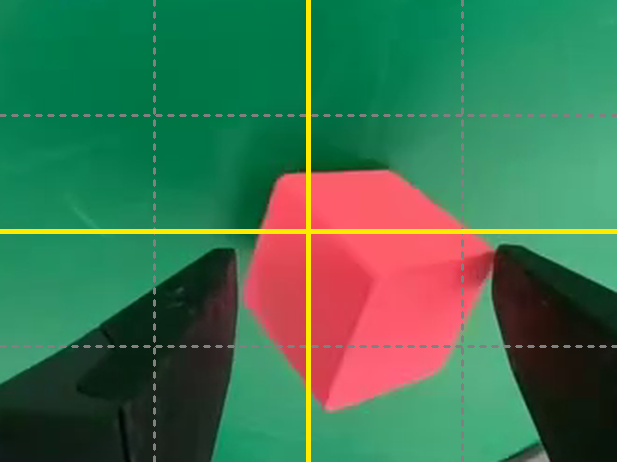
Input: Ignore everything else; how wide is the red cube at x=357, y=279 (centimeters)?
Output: 3.9
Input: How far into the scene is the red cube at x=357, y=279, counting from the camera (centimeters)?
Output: 8.7
